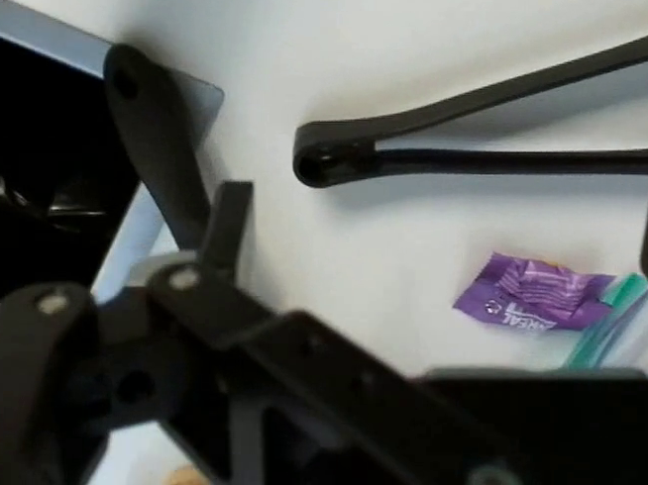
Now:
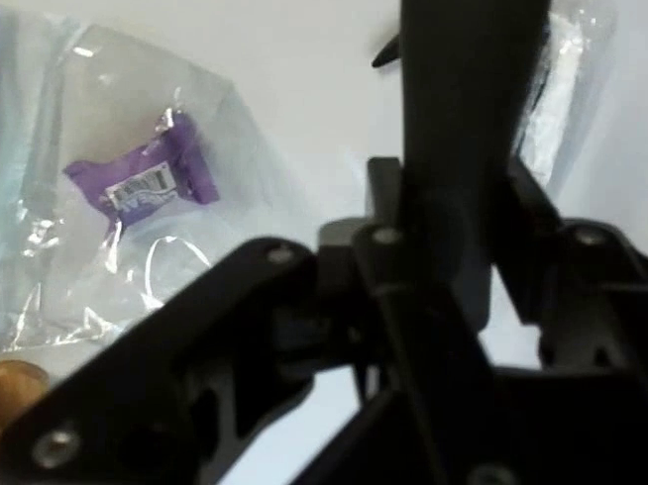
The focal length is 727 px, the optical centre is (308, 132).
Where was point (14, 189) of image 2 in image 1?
hidden
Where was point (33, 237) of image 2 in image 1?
hidden
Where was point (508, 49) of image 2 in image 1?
moved
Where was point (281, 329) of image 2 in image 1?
on the gripper
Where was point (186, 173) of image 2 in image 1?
out of view
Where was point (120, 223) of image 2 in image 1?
hidden
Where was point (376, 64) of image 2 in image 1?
out of view
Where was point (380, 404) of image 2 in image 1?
on the gripper
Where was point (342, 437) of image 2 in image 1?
on the gripper
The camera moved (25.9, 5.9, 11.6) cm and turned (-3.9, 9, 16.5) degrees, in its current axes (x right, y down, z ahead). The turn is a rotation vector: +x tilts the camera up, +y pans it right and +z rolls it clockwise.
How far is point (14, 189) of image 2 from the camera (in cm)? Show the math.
Same point in image 1: hidden, so can't triangulate
Depth ~ 34.3 cm
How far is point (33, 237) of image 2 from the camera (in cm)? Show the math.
Same point in image 1: hidden, so can't triangulate
Depth ~ 35.8 cm
